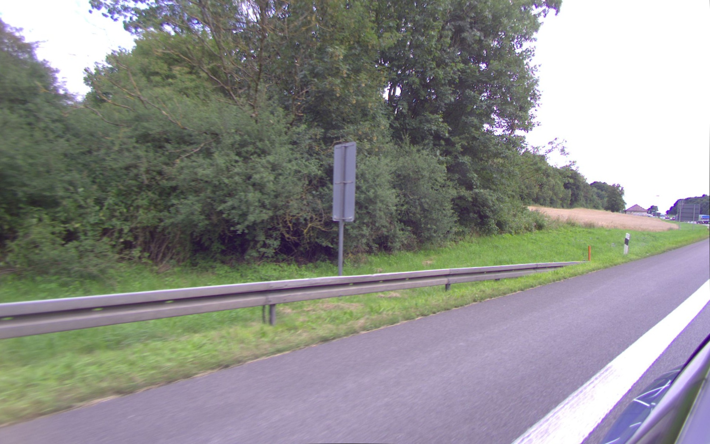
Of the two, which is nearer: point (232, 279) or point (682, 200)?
point (232, 279)

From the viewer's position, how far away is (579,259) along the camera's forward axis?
13.0 m

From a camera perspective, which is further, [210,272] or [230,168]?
[210,272]

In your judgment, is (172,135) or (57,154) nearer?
(57,154)

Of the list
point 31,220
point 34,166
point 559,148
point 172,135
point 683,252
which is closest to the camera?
point 31,220

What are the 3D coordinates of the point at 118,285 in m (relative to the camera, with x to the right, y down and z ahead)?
(-4.22, 1.18, 6.68)

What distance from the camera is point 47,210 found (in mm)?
7192

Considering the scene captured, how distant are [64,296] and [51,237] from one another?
1.57 m

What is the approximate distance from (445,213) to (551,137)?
19117 mm

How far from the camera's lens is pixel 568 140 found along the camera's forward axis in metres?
26.5

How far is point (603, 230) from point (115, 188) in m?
26.1

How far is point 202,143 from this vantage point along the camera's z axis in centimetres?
806

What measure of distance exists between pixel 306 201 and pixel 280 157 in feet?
5.59

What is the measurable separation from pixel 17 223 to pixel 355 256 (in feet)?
26.2

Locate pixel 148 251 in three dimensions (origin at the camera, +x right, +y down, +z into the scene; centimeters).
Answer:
(-483, 77, 879)

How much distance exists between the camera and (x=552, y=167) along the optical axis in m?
27.2

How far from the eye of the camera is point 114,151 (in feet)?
27.3

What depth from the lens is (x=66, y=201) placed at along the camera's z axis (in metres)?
7.40

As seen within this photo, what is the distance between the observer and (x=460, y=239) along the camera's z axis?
16576 millimetres

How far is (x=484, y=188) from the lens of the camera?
1655 centimetres

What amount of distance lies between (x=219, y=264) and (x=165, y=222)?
5.56ft

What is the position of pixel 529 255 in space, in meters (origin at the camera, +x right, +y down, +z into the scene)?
(6.39, 1.31, 13.11)

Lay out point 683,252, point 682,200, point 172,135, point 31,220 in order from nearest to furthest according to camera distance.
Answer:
point 31,220, point 172,135, point 683,252, point 682,200
